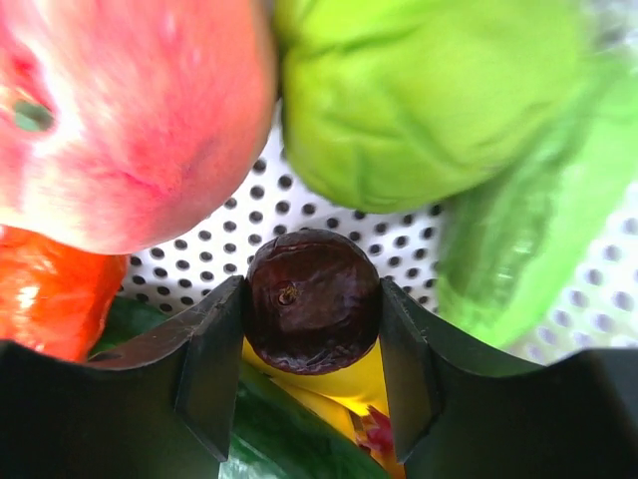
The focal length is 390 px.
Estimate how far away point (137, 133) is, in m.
0.064
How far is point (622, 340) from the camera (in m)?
0.128
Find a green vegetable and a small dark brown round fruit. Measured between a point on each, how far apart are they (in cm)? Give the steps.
Green vegetable: pixel (413, 97), depth ≈ 6.9 cm
Small dark brown round fruit: pixel (311, 319), depth ≈ 11.5 cm
Offset across the image ≈ 5.2 cm
Depth offset = 11.5 - 6.9 = 4.6 cm
Distance = √(offset across the image² + depth offset²) = √(5.2² + 4.6²) = 6.9 cm
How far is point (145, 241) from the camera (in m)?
0.084
